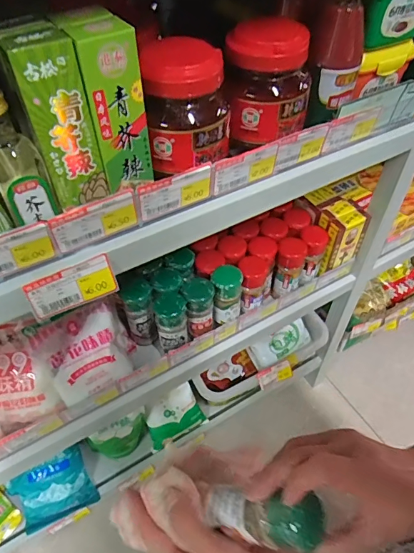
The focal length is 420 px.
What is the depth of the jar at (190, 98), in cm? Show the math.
Opposite edges: (175, 36), (192, 168)
True size ≈ 10.9 cm
Size in pixels = sqrt((192 - 175)^2 + (168 - 36)^2) = 133 px
Depth = focal length * true size / size in pixels = 420 * 10.9 / 133 = 34.4 cm
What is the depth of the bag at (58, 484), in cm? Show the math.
Opposite edges: (8, 495), (83, 458)
True size ≈ 13.8 cm
Size in pixels = sqrt((83 - 8)^2 + (495 - 458)^2) = 84 px
Depth = focal length * true size / size in pixels = 420 * 13.8 / 84 = 69.0 cm
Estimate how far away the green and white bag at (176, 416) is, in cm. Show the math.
Opposite edges: (149, 434), (198, 403)
True size ≈ 10.5 cm
Size in pixels = sqrt((198 - 149)^2 + (434 - 403)^2) = 58 px
Depth = focal length * true size / size in pixels = 420 * 10.5 / 58 = 76.0 cm
